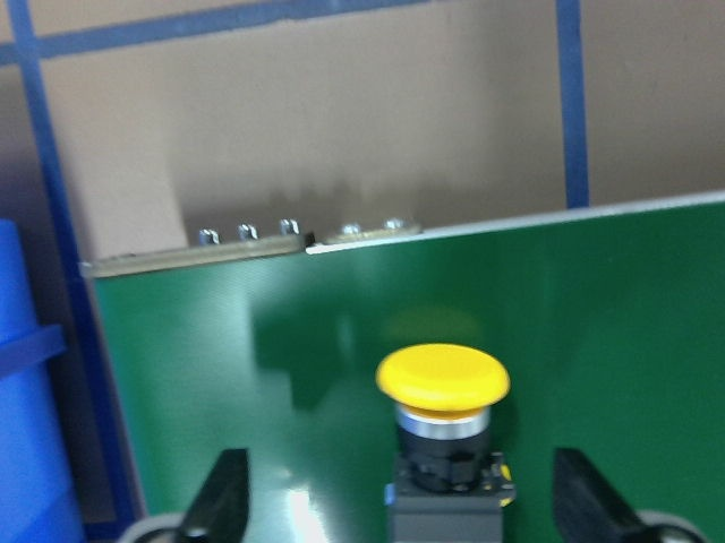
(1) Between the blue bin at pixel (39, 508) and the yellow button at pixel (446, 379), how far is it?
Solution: 20.9 cm
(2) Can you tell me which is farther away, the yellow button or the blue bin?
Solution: the blue bin
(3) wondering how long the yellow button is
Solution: 4.4 cm
